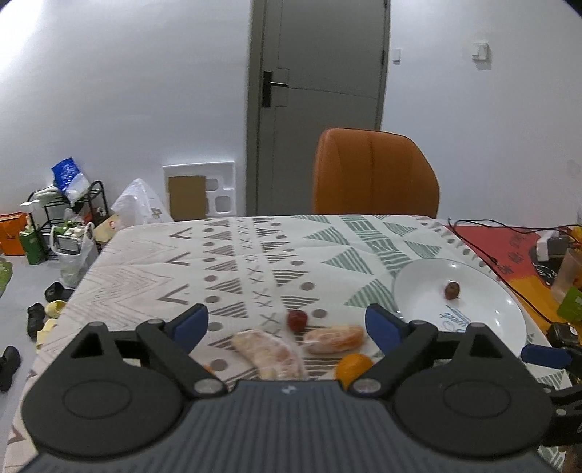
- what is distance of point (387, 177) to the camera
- 0.828 metres.
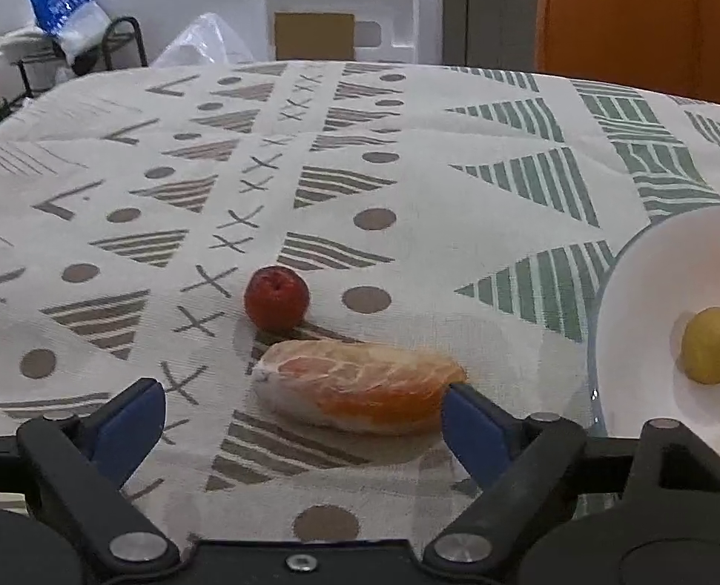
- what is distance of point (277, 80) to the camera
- 0.391 metres.
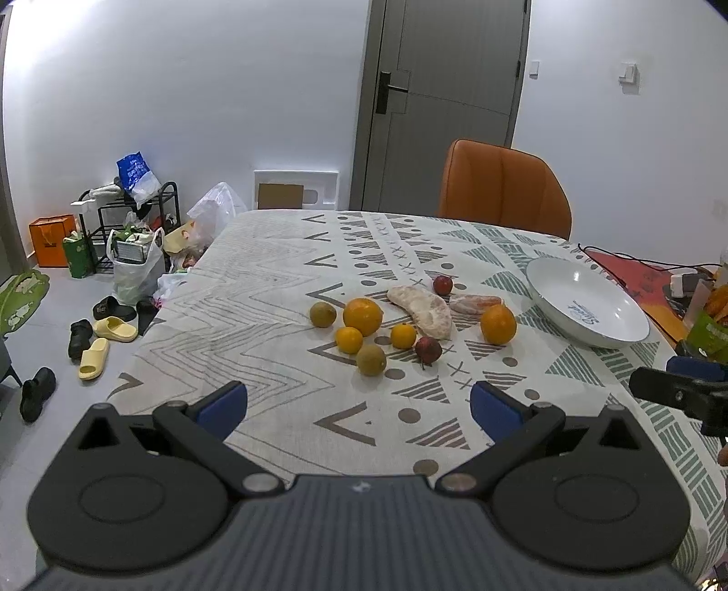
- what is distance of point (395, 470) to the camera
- 0.210 metres.
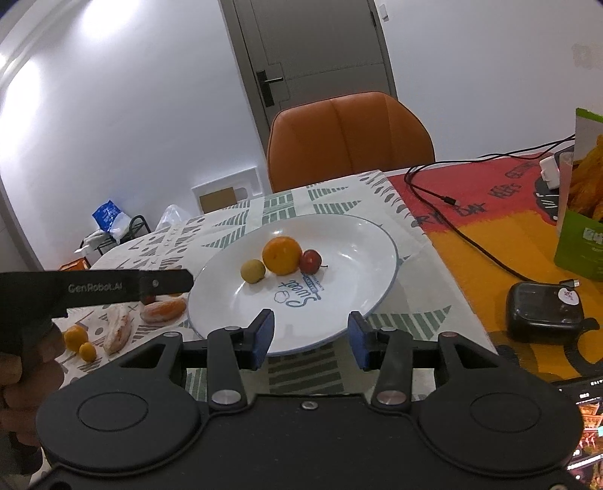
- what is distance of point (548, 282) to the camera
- 0.202 metres.
